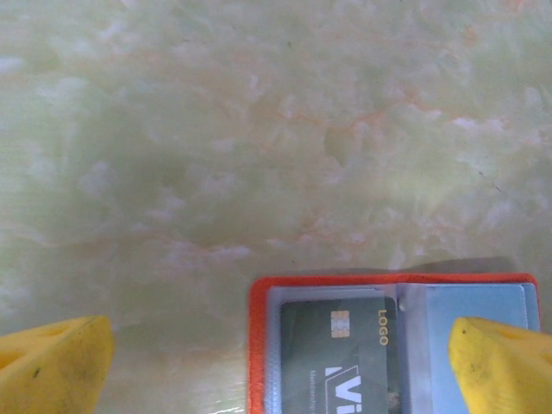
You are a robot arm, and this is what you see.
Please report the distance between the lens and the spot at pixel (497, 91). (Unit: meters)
0.205 m

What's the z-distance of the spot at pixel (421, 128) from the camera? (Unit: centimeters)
18.6 cm

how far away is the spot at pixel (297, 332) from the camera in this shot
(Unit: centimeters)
14.1 cm

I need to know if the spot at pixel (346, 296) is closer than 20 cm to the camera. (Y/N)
Y

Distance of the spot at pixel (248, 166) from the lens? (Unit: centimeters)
15.7 cm

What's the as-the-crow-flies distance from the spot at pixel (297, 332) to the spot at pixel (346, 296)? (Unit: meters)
0.026 m

